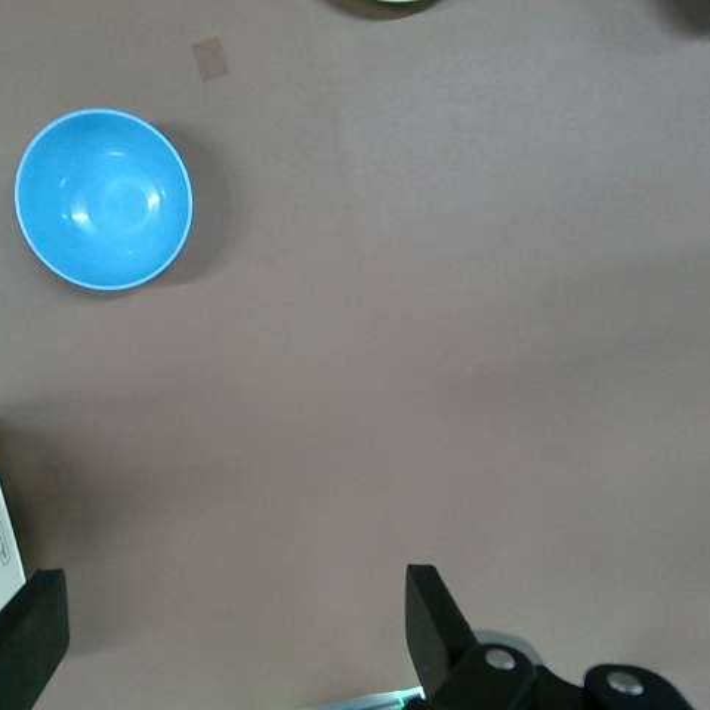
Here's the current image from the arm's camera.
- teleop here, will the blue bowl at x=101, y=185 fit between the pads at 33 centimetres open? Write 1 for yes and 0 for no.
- 1
